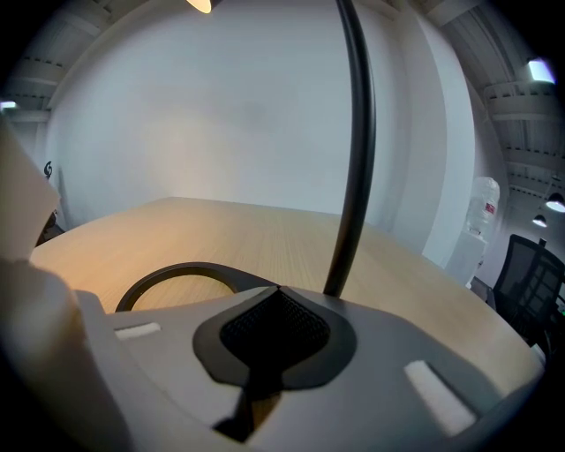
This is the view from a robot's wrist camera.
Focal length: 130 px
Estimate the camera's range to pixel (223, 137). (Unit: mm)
464 millimetres

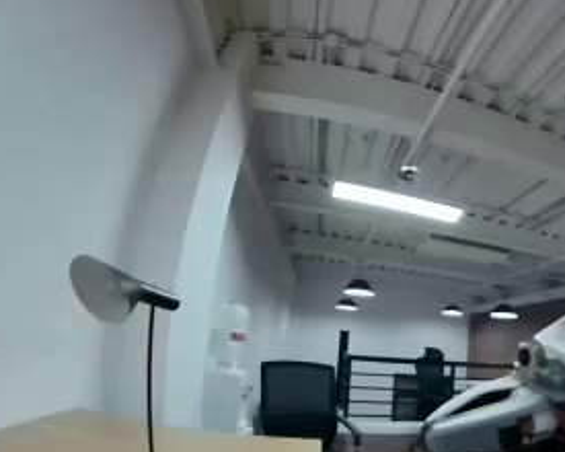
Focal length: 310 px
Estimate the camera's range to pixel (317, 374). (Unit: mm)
1668 millimetres

